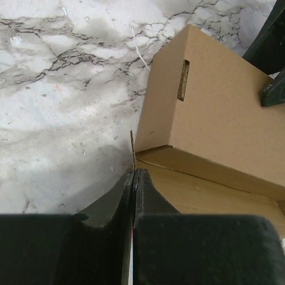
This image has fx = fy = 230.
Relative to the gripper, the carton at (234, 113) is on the right.
